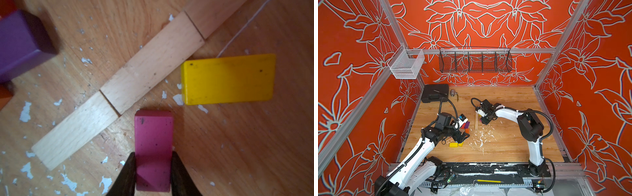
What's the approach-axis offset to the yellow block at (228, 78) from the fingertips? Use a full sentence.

The axial distance from the jaws to the yellow block at (228, 78) is 0.011 meters.

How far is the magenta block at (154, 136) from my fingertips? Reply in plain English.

Straight-line range from the fingertips to the magenta block at (154, 136): 0.027 meters.

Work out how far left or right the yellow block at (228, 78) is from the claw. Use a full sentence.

The sideways correction needed to align the end effector with the yellow block at (228, 78) is 0.051 meters right.

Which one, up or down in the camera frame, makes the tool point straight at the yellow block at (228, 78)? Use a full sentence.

In the camera picture, the jaws need to travel toward the yellow block at (228, 78) by going up.

